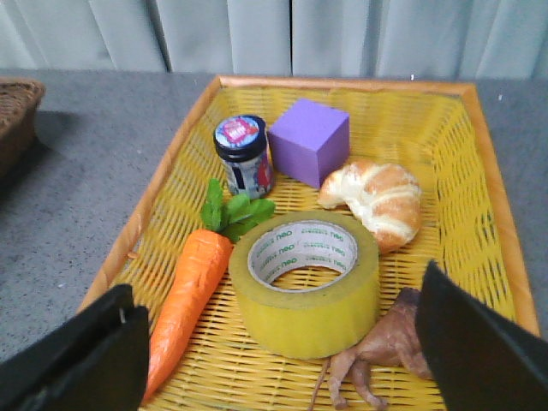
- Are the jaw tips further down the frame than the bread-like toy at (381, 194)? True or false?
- True
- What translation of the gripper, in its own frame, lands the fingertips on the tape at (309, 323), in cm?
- Right: 2.1 cm, down: 10.7 cm and forward: 13.5 cm
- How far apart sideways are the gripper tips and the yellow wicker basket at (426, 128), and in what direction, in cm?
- Right: 16.4 cm
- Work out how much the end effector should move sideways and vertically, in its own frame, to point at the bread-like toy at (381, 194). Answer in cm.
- Right: 9.3 cm and down: 6.0 cm
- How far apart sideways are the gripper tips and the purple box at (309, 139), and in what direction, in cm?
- Right: 3.1 cm
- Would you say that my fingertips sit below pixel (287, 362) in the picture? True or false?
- False
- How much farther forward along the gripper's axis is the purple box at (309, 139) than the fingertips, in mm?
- 301 mm
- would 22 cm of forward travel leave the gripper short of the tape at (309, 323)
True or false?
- False
